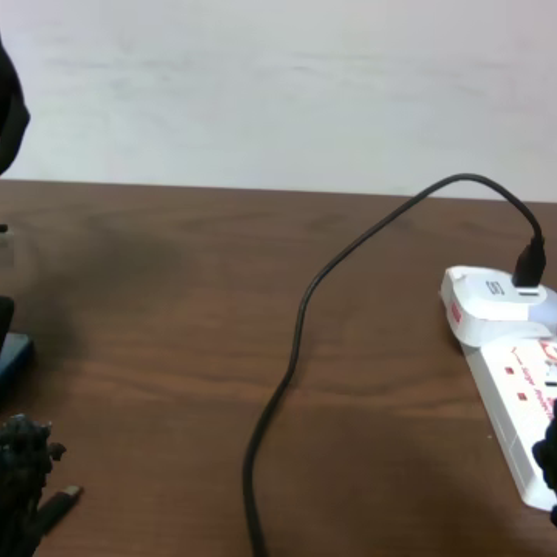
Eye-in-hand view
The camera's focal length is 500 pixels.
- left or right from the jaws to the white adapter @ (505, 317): right
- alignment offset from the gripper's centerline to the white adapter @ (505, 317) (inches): 5.9 to the right / 3.7 down
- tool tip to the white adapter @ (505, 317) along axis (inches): 8.8
